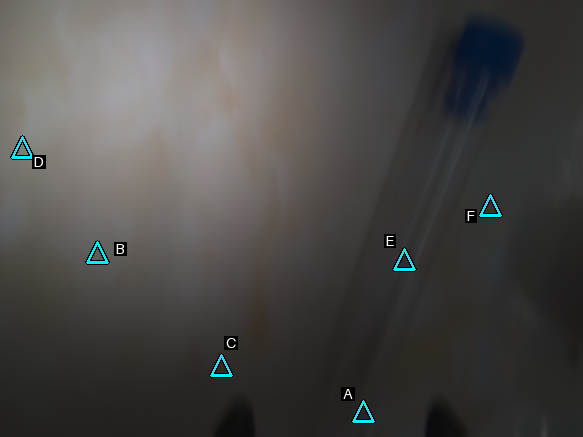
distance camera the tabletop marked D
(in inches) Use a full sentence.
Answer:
From the look of it, the tabletop marked D is 5.3 inches from the camera.
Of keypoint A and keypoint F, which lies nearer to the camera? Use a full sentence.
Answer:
Of keypoint A and keypoint F, the shallower in depth is keypoint F.
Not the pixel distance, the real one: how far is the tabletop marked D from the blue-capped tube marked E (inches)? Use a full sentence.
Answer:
The 3D distance between the tabletop marked D and the blue-capped tube marked E comes to 4.8 inches.
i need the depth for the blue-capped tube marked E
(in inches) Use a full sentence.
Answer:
The blue-capped tube marked E sits 4.6 inches from the camera.
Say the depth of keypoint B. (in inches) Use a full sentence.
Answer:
The distance between the lens and keypoint B is 5.4 inches.
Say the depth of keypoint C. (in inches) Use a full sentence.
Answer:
Looking through the camera, keypoint C is about 5.4 inches away.
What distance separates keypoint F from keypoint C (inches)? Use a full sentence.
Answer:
The real-world distance between keypoint F and keypoint C is approximately 3.7 inches.
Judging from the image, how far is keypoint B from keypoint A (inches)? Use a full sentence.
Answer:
The segment joining keypoint B and keypoint A has a length of 3.8 inches.
